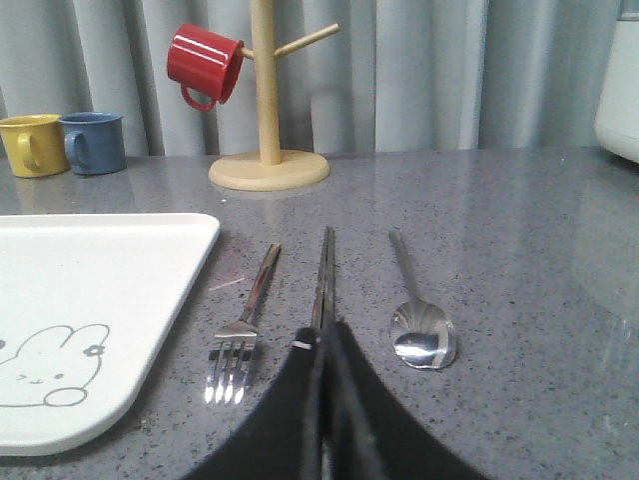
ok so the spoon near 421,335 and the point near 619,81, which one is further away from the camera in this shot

the point near 619,81

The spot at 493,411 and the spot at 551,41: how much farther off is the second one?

about 407 mm

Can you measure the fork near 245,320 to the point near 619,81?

about 514 mm

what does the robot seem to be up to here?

it looks like it's reaching for the cutlery on the table, maybe to pick up the middle piece.

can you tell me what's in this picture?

a dark speckled tabletop with a white tray, some cutlery, a red mug on a wooden stand, and yellow and blue mugs in the back, with a dark gripper reaching in from the bottom.

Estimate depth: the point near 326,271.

about 366 mm

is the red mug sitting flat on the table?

no, it's hanging on a wooden stand.

